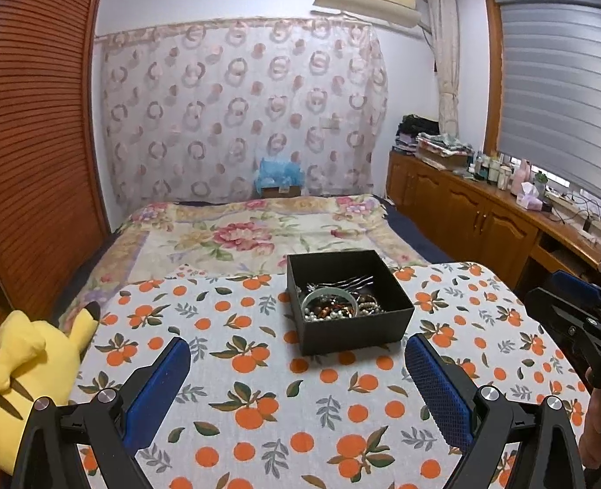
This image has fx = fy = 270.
Q: Say which is more distant from the camera: the surface at (246, 124) or the surface at (384, 196).
A: The surface at (384, 196)
Q: Tell me which of the surface at (226, 259) and the surface at (279, 476) is more distant from the lens.
A: The surface at (226, 259)
Q: depth from camera for the surface at (472, 208)
A: Approx. 1.38 metres
Q: Guess how far the surface at (321, 232) is from the lens.
A: Approx. 1.22 metres
Q: What's the length of the vector from the surface at (279, 476) to the surface at (384, 196)?
A: Approx. 2.47 metres
Q: what is distance of the surface at (248, 173) to the camera
A: Approx. 2.10 metres
Q: What distance is there between the surface at (226, 259) and the surface at (472, 208)?
A: Approx. 1.40 metres
Q: Give the 3D distance separating the surface at (248, 173) and the surface at (321, 232).
A: Approx. 1.14 metres
